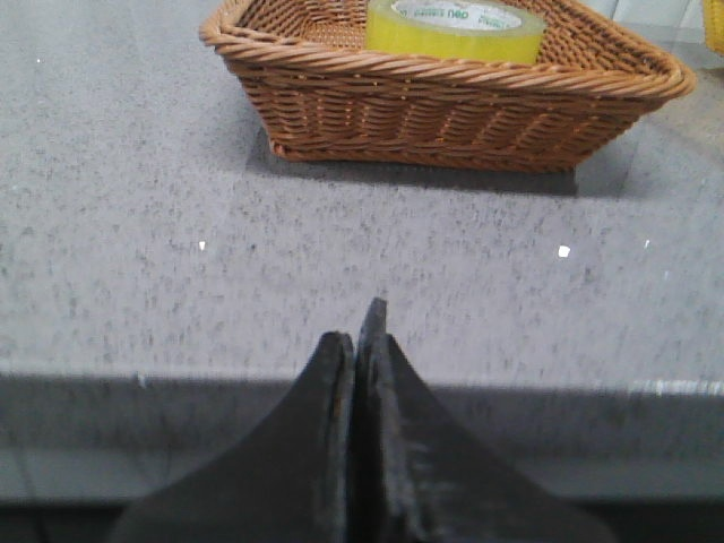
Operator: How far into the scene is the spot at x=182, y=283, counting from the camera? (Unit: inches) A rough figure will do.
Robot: 8 inches
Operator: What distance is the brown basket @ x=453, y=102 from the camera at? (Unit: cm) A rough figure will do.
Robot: 26 centimeters
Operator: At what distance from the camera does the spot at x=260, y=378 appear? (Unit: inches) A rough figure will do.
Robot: 7 inches
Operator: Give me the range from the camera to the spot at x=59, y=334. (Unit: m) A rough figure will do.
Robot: 0.18 meters
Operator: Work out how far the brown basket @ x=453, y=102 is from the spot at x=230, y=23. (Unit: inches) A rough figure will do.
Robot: 5 inches
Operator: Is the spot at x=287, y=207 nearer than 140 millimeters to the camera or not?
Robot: no
